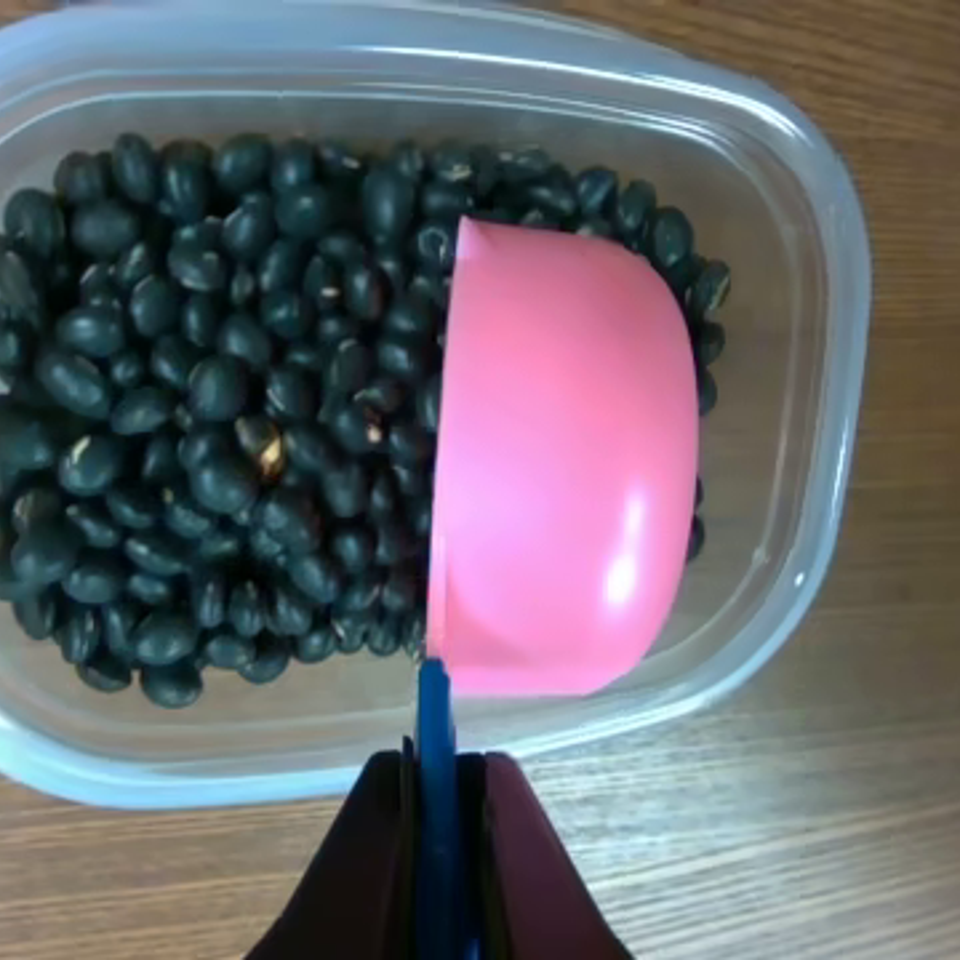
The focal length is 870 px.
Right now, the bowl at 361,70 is 10 centimeters from the gripper tips.
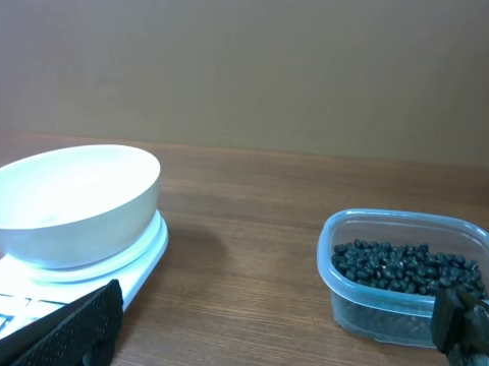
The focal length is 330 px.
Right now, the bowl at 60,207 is 38 centimeters from the gripper tips.
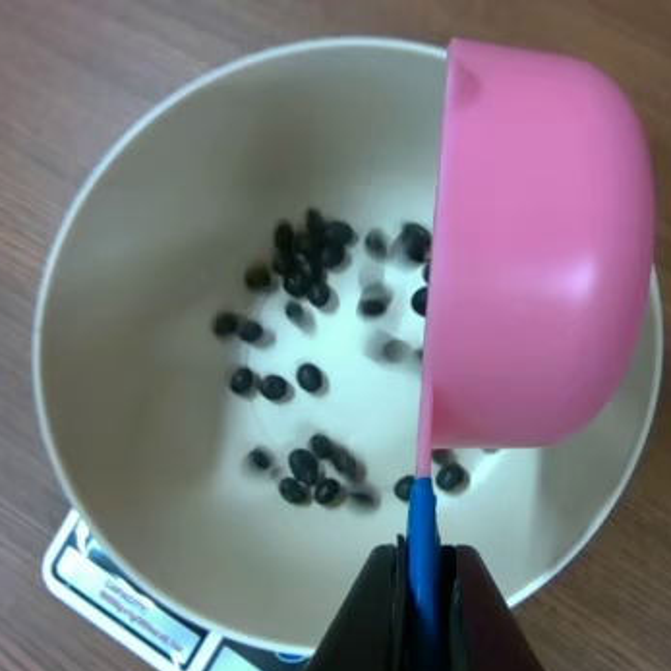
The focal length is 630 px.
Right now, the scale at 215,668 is 18 centimeters from the gripper tips.
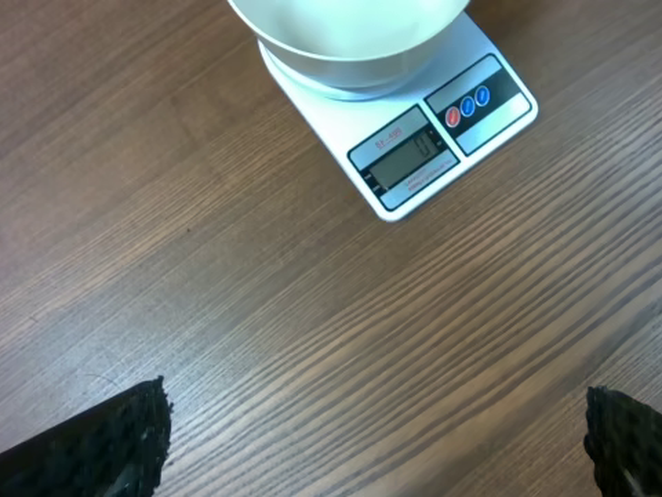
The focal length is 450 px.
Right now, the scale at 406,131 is 27 centimeters from the gripper tips.
